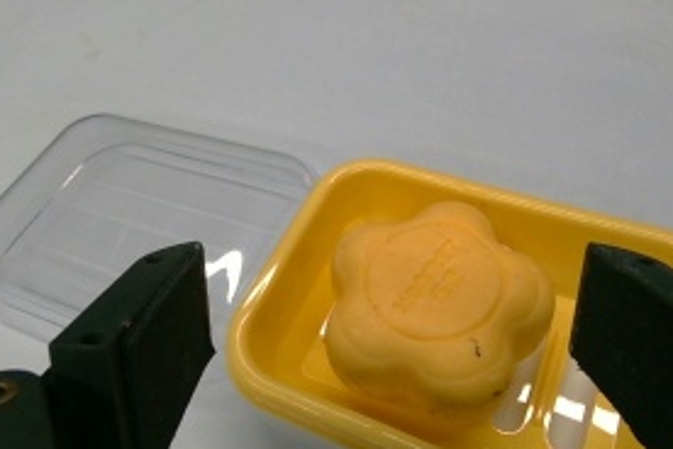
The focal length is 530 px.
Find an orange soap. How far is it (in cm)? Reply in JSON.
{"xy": [440, 313], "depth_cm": 13.7}
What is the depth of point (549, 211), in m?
0.163
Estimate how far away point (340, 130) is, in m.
0.246
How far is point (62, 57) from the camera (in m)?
0.311
